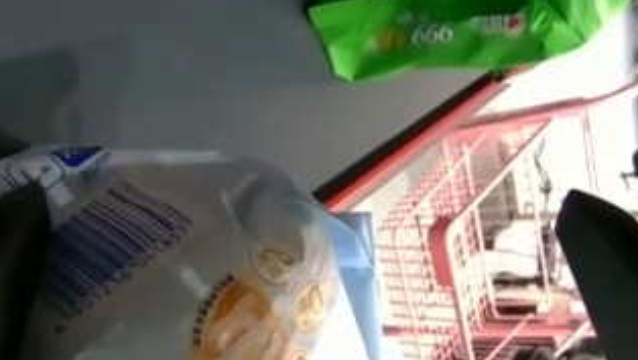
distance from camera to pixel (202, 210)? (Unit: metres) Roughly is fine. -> 0.12m.
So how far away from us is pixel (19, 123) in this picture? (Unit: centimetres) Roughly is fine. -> 17cm.
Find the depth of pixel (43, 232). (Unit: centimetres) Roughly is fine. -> 11cm.
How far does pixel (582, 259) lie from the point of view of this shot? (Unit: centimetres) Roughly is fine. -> 12cm.
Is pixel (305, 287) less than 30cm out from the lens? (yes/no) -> Yes.
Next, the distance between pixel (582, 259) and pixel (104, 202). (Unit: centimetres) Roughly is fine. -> 9cm.
